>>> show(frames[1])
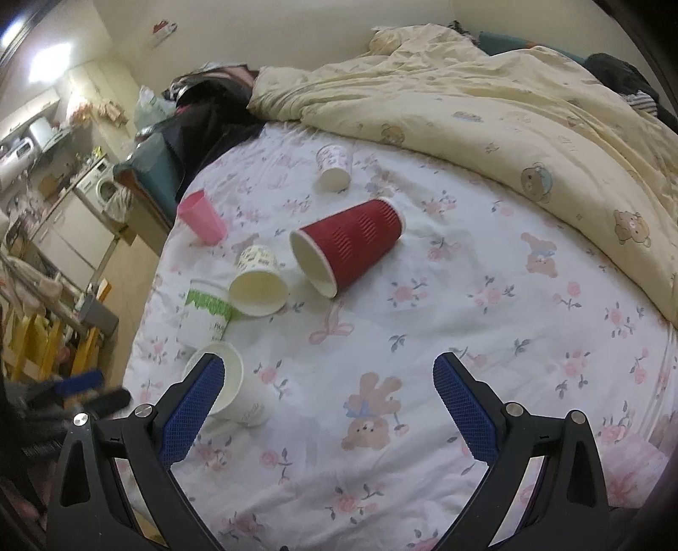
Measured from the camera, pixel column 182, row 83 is 88.3 cm away.
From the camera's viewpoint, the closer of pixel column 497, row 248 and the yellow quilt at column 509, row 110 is pixel column 497, row 248.
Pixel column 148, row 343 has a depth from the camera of 33.6 cm.
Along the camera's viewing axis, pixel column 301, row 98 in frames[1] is 64.5 cm out.
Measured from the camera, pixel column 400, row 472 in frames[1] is 17.0 cm away.
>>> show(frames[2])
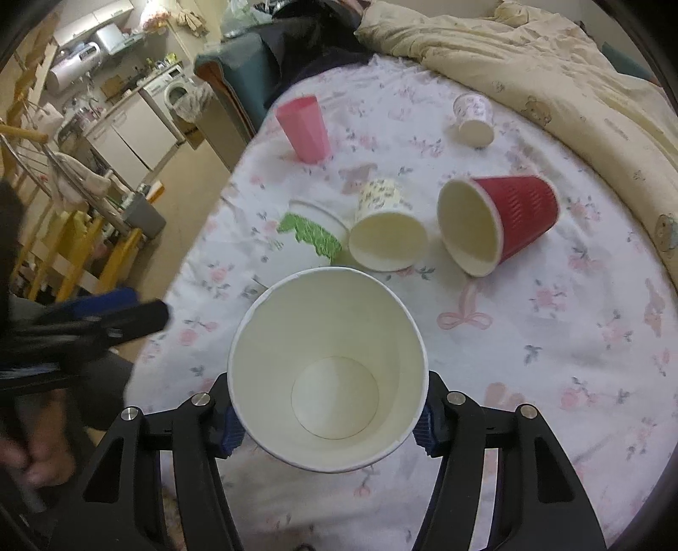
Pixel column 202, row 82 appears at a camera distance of 63.8 cm.
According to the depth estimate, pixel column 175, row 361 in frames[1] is 31.0 cm from the camera.
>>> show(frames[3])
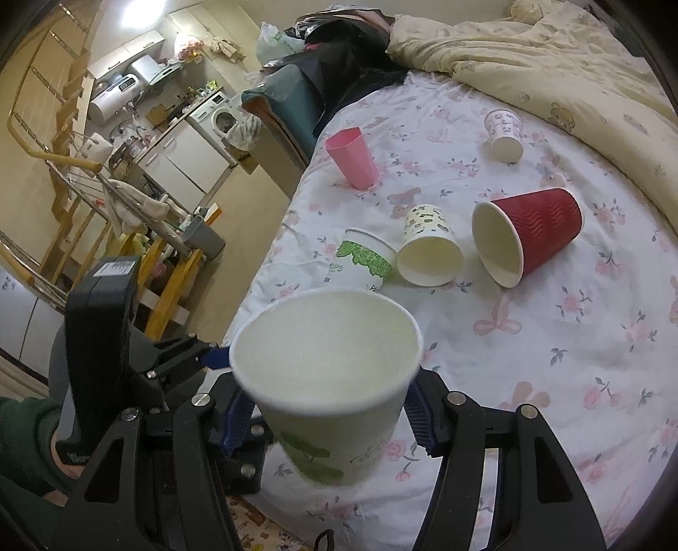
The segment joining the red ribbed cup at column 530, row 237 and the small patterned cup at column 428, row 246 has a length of 10.0 cm.
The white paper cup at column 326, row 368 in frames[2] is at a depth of 11.1 cm.
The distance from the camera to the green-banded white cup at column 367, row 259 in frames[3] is 26.0 cm.
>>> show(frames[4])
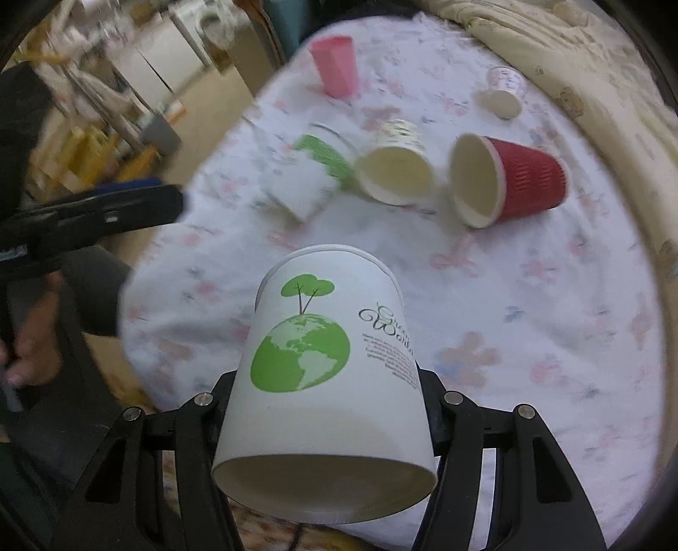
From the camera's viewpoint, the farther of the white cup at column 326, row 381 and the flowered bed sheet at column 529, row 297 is the flowered bed sheet.
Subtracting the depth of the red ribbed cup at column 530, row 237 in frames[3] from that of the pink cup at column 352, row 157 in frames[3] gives 19.4 cm.
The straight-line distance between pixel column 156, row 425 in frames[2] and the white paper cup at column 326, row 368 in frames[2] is 7.5 cm.
